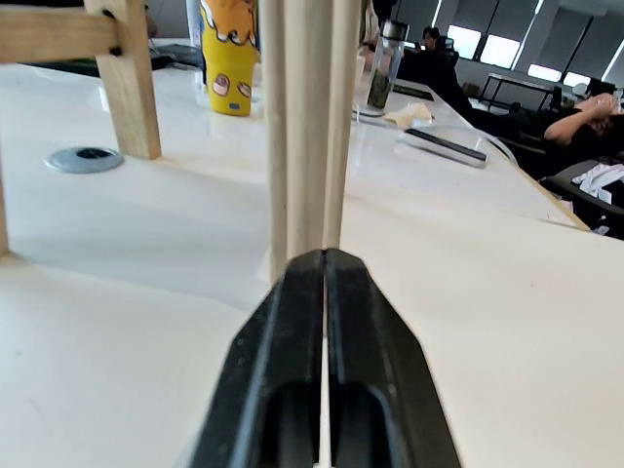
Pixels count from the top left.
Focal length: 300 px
### What's the camera depth reading for the surface at (x=611, y=341) in cm?
About 20.0 cm.

### Which is further into the scene, the surface at (x=233, y=95) or the surface at (x=77, y=383)?
The surface at (x=233, y=95).

### How far into the scene is the surface at (x=245, y=191), counting from the camera in cm?
About 28.8 cm.

### Estimate depth: the surface at (x=167, y=387). [cm]
About 12.5 cm.

